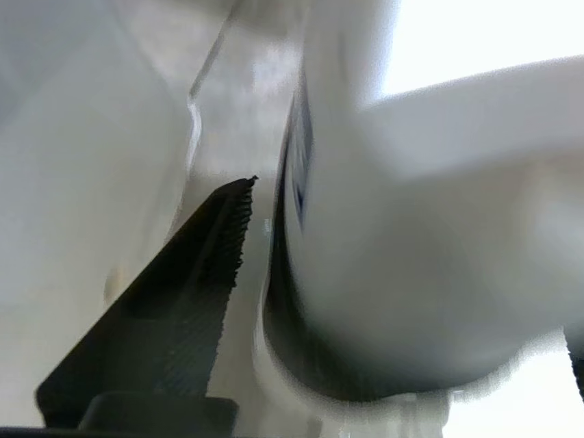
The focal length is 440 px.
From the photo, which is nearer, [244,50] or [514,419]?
[514,419]

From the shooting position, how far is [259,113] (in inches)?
12.95

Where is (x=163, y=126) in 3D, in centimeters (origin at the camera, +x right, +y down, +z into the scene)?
(-8.5, -6.3, 31.1)

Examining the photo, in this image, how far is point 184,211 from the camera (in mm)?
295

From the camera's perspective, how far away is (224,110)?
0.325 meters

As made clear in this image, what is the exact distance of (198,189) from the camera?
11.73 inches

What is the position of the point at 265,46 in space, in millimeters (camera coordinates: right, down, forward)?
(-20, -137, 356)

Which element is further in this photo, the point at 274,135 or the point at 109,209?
the point at 274,135

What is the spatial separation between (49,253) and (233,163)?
0.390 feet

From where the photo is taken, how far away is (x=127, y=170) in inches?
11.46

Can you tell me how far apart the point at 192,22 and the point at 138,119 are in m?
0.099

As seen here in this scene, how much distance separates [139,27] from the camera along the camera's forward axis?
34.4 centimetres

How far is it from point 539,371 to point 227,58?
1.021 feet

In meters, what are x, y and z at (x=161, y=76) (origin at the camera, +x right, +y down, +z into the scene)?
(-0.092, -0.102, 0.329)

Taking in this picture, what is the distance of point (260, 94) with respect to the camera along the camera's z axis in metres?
0.336

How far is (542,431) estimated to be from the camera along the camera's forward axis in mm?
245

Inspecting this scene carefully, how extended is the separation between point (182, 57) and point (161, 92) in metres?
0.036

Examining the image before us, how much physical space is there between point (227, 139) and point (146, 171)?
0.189 feet

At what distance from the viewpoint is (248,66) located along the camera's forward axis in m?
0.345

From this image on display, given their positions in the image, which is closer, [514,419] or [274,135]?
[514,419]
